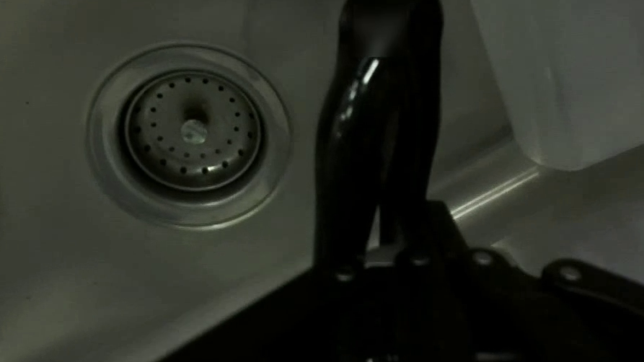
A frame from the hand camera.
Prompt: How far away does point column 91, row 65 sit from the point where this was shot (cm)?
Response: Roughly 27.2cm.

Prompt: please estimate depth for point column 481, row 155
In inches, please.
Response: I'd estimate 13.3in.

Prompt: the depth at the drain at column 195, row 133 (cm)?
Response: Somewhere near 31.6cm.

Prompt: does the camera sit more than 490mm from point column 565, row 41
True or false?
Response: False.

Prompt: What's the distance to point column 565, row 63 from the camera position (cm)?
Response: Roughly 23.3cm from the viewpoint.

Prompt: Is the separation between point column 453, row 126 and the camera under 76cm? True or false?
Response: True.

